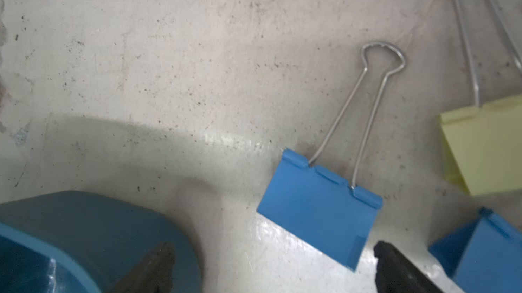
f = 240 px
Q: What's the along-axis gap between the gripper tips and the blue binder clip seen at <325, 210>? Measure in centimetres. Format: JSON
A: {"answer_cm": 2.1}
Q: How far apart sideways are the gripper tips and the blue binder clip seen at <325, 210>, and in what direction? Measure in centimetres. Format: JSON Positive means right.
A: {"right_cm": 2.4}
